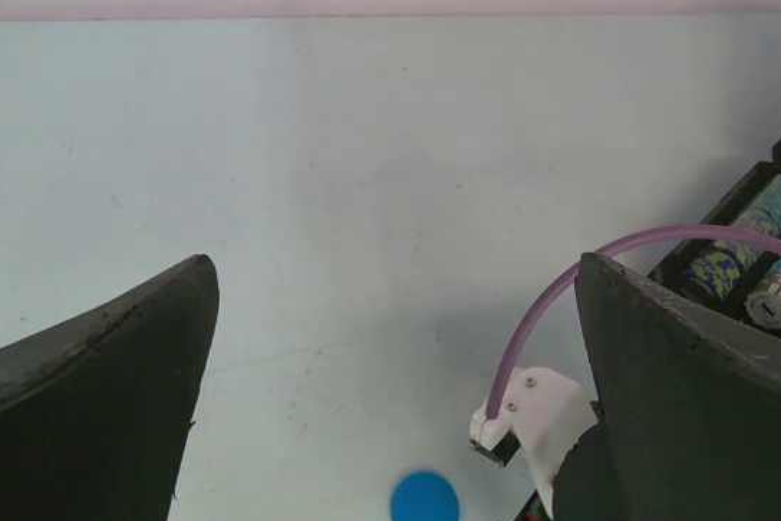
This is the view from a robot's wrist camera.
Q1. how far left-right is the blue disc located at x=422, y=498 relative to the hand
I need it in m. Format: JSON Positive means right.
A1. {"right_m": 0.016}

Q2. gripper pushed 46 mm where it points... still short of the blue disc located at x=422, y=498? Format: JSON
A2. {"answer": false}

